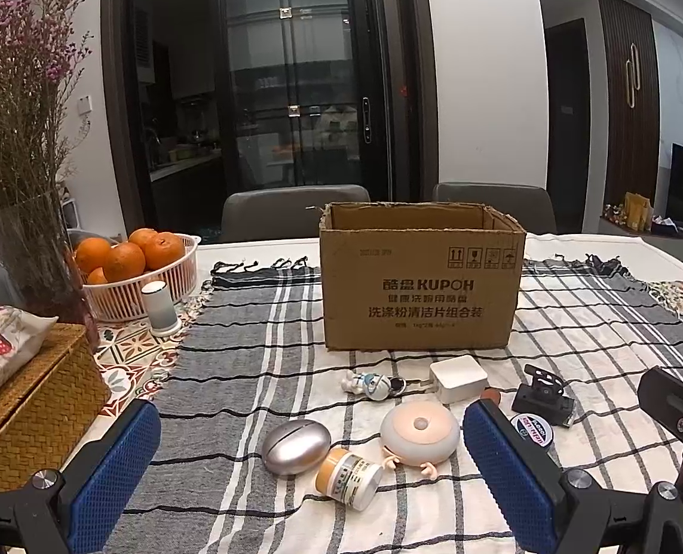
Distance (the surface at 361,342, the surface at 597,165) (inches): 122.6
depth at the surface at 606,191 (inches): 93.6
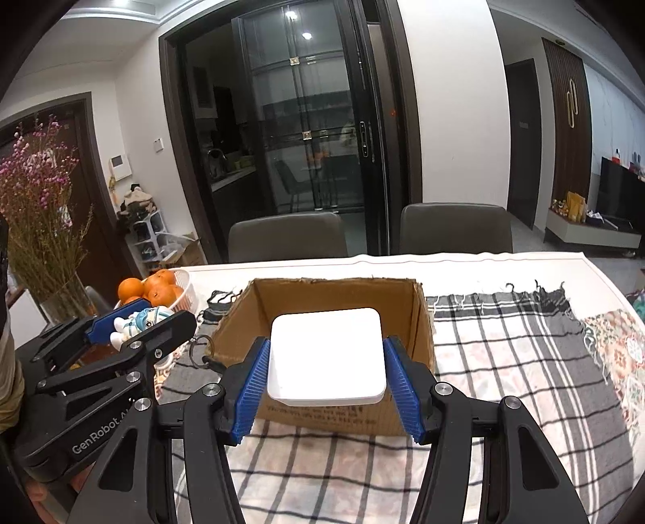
Distance (the surface at 406,436, the surface at 492,188) (inches): 59.5
depth at the surface at 392,260 (inches): 25.0
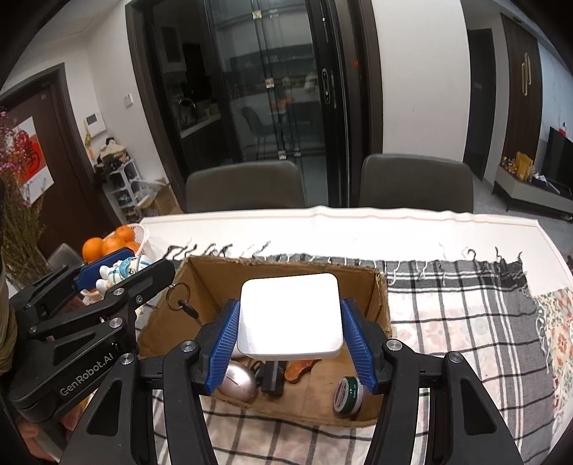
Distance (the surface at 140,93, the surface at 400,352) (inches): 73.4
depth at the surface at 176,120 (inches): 55.2
